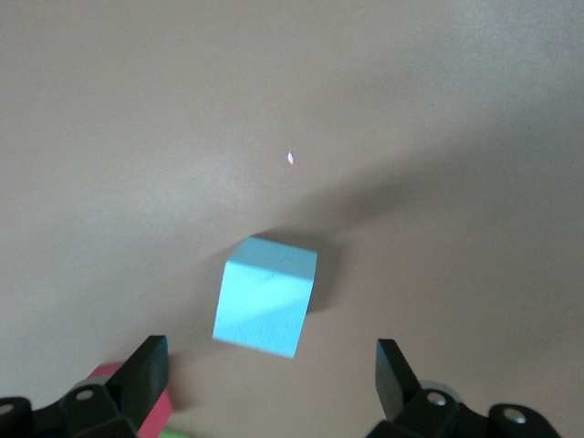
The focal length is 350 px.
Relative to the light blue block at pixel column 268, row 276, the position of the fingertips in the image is lower.
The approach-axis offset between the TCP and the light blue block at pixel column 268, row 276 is 72 mm.
